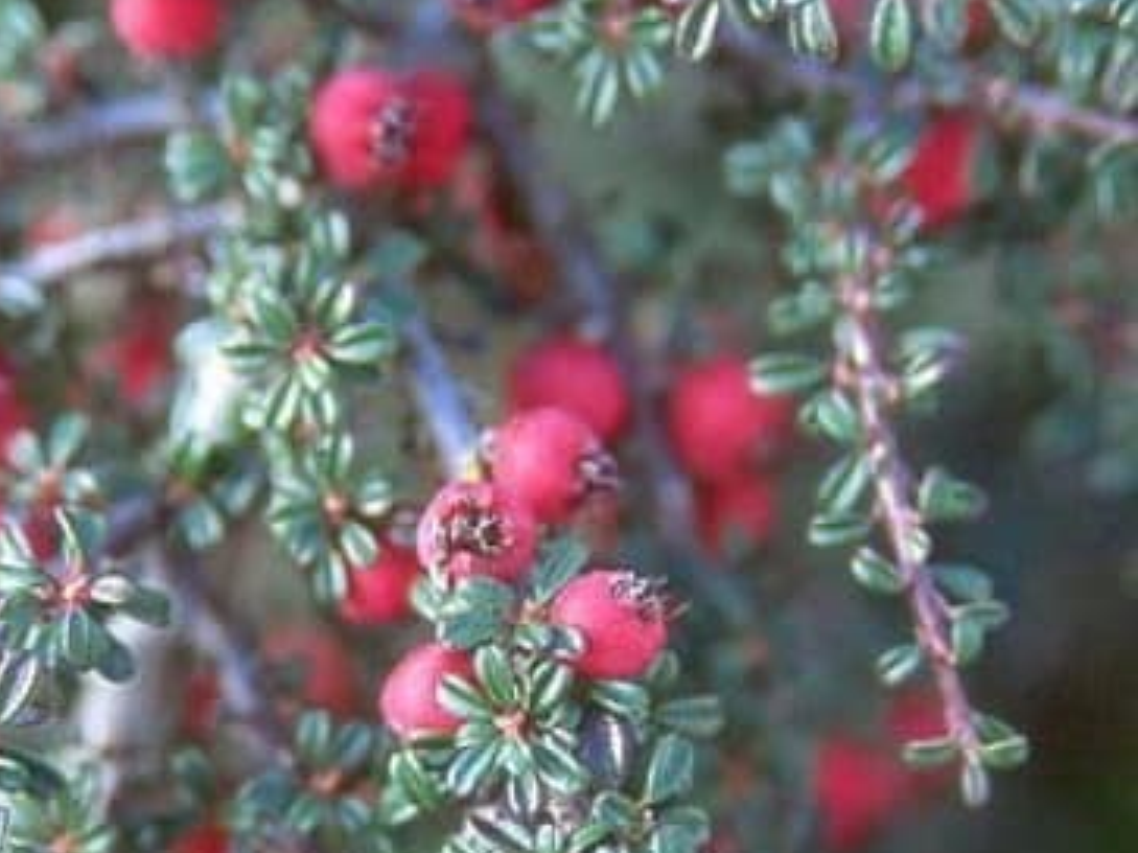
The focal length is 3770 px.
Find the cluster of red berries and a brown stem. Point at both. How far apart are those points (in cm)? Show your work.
Cluster of red berries: pixel (515, 522), depth: about 24.7 cm
Brown stem: pixel (904, 506), depth: about 25.2 cm
Gap across the image: about 2.6 cm
Depth gap = 25.2 - 24.7 = 0.5 cm
Distance = sqrt(gap across the image^2 + depth gap^2) = sqrt(2.6^2 + 0.5^2) = 2.6 cm
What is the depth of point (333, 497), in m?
0.259
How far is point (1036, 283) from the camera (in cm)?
28.7
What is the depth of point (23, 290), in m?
0.284
